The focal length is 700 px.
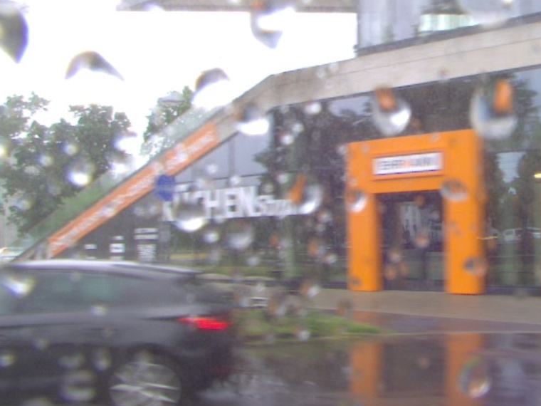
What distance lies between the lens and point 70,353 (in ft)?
21.2

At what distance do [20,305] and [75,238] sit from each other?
83.7 ft

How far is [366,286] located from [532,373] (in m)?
11.5

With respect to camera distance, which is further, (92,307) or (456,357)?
(456,357)

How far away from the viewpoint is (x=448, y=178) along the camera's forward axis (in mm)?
17565

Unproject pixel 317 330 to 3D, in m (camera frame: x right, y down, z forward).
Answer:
(0.80, 2.11, 12.01)

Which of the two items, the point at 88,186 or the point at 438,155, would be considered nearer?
the point at 438,155

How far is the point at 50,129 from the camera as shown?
76126 millimetres

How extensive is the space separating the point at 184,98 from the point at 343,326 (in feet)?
21.5

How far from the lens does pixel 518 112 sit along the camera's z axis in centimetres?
3138

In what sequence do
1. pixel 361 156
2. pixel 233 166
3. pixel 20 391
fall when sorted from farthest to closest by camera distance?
pixel 233 166 > pixel 361 156 > pixel 20 391

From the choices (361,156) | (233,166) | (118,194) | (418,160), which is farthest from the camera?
(118,194)

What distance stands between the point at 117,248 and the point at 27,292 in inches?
894

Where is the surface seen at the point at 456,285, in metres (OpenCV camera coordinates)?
(4.72, 2.01, 17.26)

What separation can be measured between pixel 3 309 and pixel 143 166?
21.3 metres

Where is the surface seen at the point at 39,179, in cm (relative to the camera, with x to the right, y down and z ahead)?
(-2165, -204, 7456)

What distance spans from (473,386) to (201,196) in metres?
11.9

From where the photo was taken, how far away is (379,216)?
63.8 ft

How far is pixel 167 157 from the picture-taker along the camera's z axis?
26523 millimetres

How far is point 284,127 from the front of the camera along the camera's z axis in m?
38.5

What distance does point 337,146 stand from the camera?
31487 mm

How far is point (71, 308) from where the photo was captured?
6.65m

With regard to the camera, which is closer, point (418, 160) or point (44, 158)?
point (418, 160)
